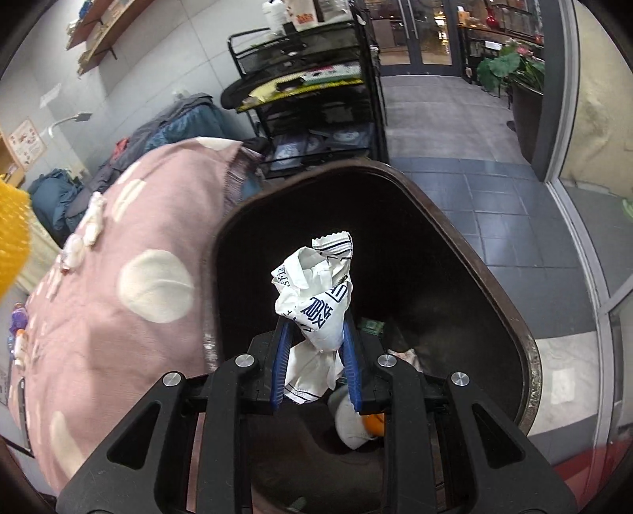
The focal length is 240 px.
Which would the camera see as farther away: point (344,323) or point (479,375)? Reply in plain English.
Point (479,375), it's more distant.

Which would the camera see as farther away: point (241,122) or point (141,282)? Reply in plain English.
Point (241,122), it's more distant.

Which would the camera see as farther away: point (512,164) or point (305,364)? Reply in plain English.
Point (512,164), it's more distant.

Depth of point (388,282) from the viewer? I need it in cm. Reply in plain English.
The depth is 37.2 cm.

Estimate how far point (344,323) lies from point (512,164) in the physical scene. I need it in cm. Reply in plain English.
The distance is about 163.1 cm.

